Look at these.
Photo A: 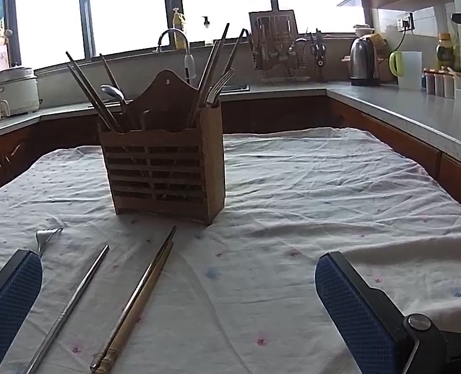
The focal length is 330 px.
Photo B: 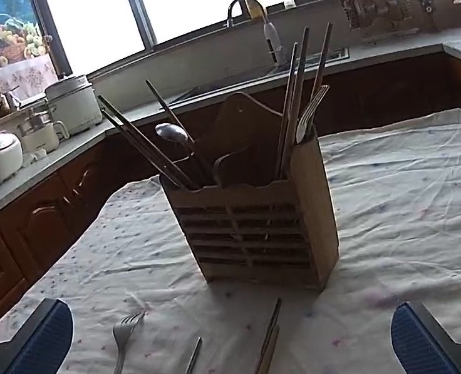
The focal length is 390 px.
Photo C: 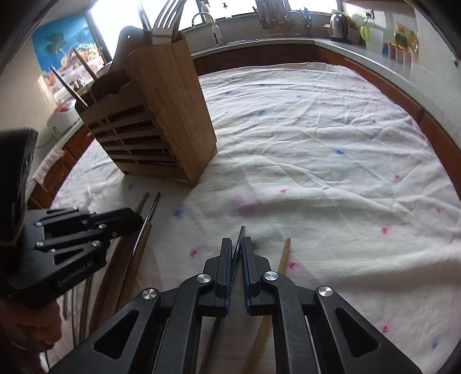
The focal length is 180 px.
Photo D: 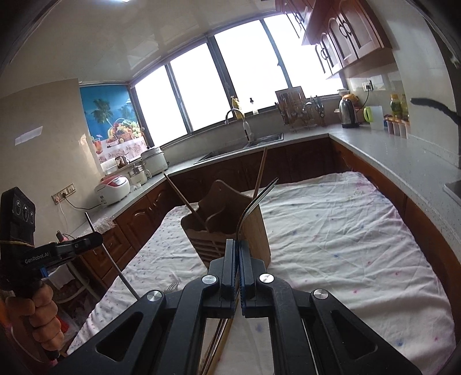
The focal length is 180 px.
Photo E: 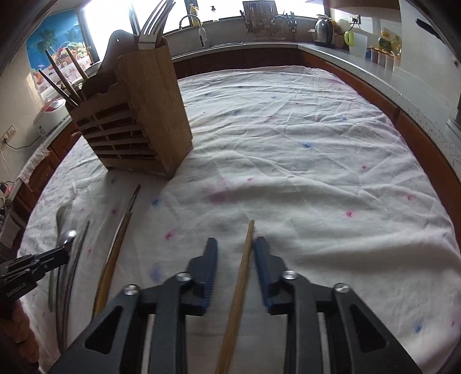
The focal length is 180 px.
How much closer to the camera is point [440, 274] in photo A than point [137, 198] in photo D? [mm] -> 972 mm
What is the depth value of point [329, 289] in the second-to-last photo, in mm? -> 227 mm
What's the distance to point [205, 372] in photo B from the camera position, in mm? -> 289 mm
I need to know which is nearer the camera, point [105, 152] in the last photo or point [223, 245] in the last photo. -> point [223, 245] in the last photo
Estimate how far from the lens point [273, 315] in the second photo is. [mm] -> 324 mm
